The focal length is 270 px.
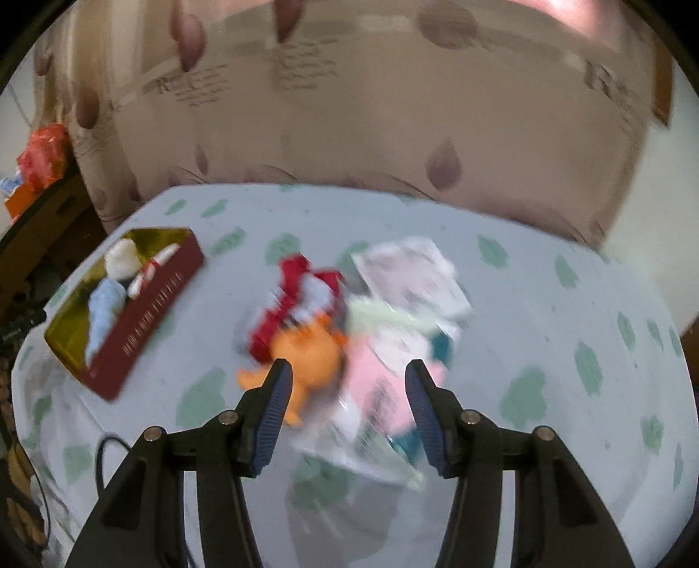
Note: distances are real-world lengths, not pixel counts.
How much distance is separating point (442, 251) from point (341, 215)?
158mm

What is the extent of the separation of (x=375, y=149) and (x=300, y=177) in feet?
0.506

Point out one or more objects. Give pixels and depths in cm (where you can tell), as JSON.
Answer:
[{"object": "black cable", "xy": [99, 466]}, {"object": "orange soft toy", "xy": [313, 354], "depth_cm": 17.0}, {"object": "tray", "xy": [144, 315], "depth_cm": 23.5}, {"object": "pink cloth", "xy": [376, 376], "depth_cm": 17.3}]

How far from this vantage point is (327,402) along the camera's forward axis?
0.204 metres

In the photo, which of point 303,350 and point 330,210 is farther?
point 330,210

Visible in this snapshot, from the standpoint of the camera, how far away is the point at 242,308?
0.273m

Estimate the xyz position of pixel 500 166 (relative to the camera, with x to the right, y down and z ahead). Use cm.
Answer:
(22.4, -19.1, 31.5)

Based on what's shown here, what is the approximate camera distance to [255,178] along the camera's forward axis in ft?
1.599

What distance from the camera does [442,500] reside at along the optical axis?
14.3 centimetres

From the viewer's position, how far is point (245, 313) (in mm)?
269

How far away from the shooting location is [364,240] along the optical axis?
1.135 feet

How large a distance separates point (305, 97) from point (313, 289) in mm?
294

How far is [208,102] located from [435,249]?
0.485 meters

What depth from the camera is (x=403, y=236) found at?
0.350m

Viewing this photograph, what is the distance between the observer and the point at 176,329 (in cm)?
25.5

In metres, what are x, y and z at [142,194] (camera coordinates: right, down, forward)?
(-0.579, -0.288, 0.554)

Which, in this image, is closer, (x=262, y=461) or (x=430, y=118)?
(x=262, y=461)

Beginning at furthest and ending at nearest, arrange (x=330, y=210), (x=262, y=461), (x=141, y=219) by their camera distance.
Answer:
(x=141, y=219) > (x=330, y=210) > (x=262, y=461)
